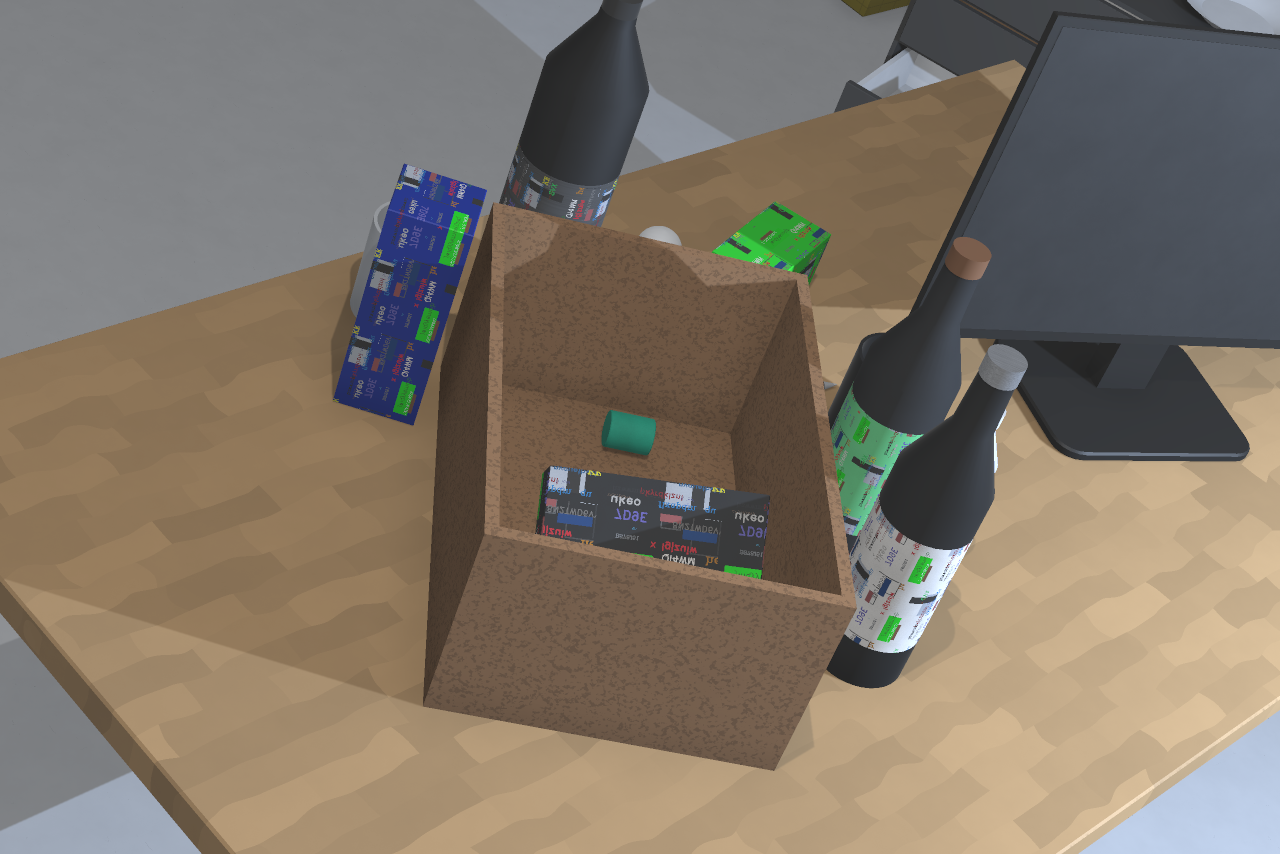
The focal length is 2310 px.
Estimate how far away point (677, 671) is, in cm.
159.9
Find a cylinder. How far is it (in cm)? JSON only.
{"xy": [628, 432], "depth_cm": 186.7}
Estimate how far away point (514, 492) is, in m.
1.808
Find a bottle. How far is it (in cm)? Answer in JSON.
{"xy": [924, 527], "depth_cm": 166.2}
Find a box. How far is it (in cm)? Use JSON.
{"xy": [409, 293], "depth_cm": 175.8}
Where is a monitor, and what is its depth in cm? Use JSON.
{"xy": [1130, 231], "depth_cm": 200.8}
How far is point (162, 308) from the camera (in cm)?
296.8
